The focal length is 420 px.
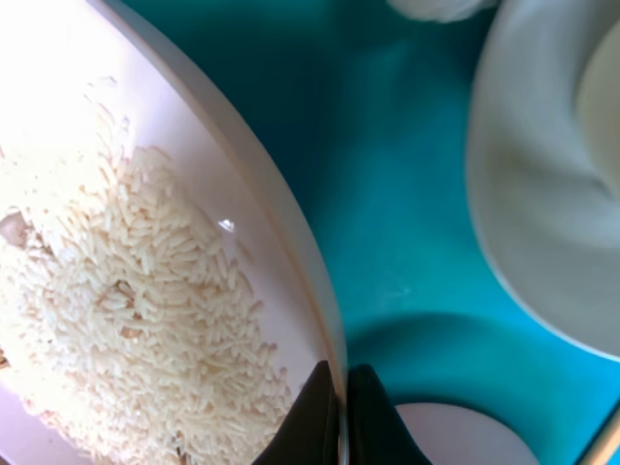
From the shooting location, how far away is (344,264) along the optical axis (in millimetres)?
153

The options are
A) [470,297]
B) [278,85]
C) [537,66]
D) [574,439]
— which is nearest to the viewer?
[537,66]

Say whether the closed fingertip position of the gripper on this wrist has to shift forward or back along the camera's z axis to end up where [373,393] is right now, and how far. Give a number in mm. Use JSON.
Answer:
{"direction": "back", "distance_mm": 20}

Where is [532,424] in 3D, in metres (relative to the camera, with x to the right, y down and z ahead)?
(0.095, 0.082, 0.171)

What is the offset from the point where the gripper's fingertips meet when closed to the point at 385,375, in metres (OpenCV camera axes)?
(0.025, 0.026, 0.078)

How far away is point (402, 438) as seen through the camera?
0.060m

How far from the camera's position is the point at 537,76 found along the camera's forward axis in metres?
0.110

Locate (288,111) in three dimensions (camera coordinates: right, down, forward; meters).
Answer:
(-0.006, -0.038, 0.132)

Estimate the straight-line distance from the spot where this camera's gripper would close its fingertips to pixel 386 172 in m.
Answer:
0.070

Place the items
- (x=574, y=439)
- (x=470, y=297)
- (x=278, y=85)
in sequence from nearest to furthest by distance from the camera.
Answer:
1. (x=278, y=85)
2. (x=470, y=297)
3. (x=574, y=439)

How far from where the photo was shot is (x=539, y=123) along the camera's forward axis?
114 millimetres

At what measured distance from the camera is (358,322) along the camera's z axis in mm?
163

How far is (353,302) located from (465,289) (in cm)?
4.2

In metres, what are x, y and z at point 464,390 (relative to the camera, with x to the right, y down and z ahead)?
(0.064, 0.066, 0.170)

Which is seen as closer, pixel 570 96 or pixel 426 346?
pixel 570 96

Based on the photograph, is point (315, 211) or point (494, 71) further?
point (315, 211)

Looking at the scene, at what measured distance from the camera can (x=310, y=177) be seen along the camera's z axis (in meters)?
0.139

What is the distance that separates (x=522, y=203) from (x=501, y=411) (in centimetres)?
10.1

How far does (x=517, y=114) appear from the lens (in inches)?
4.46

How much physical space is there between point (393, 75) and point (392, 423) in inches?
3.79

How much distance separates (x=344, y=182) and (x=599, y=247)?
3.21 inches

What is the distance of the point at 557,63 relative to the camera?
4.24 inches

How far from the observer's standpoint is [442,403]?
174mm

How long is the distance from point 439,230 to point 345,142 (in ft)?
0.144

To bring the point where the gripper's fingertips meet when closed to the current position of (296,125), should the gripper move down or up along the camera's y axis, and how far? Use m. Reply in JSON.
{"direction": "up", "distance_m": 0.067}

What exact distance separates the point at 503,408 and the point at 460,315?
5.2 centimetres
